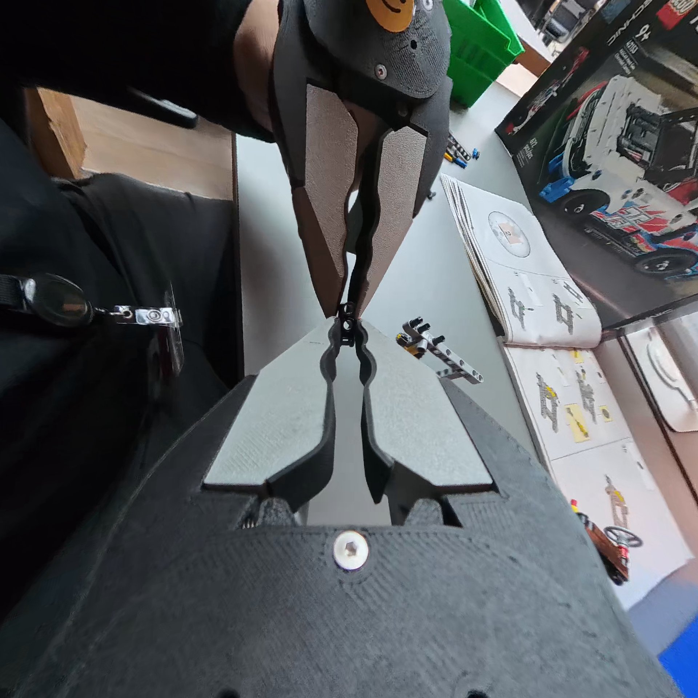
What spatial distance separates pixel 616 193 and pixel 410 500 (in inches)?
21.96

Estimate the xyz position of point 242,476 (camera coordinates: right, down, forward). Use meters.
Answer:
(-0.024, 0.028, 0.065)

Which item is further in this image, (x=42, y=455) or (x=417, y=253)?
(x=417, y=253)

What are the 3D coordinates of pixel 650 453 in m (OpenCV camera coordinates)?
(0.404, 0.140, 0.392)

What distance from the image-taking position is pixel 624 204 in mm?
402

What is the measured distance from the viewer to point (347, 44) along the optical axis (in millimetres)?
123

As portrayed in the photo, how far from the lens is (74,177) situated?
834mm

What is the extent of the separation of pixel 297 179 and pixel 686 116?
52.6 centimetres

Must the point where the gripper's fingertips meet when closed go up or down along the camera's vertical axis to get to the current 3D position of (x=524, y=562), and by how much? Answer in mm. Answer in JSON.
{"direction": "down", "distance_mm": 49}

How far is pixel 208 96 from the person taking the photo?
199 millimetres

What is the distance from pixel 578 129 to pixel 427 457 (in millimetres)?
640

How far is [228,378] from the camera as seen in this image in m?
0.319

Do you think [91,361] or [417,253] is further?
[417,253]

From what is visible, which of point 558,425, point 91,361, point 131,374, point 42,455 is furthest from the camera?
point 558,425

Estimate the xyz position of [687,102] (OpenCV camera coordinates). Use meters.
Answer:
(0.409, -0.298, 0.354)

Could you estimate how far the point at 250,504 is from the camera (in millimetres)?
60

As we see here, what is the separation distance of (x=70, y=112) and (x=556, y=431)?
4.360 feet

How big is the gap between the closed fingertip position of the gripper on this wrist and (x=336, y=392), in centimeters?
8.7

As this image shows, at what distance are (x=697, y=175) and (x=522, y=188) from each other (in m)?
0.230

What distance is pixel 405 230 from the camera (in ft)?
0.511

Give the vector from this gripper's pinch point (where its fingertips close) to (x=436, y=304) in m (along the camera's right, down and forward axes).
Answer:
(0.094, -0.034, 0.161)

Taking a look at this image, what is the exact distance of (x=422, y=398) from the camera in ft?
0.285

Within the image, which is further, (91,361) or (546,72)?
(546,72)

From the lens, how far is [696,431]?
1.575 feet

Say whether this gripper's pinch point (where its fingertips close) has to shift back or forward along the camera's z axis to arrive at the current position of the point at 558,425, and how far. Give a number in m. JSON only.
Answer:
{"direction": "forward", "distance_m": 0.168}

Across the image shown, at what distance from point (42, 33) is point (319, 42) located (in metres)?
0.212

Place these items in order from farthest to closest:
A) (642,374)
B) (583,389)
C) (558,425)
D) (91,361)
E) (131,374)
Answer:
(642,374), (583,389), (558,425), (131,374), (91,361)
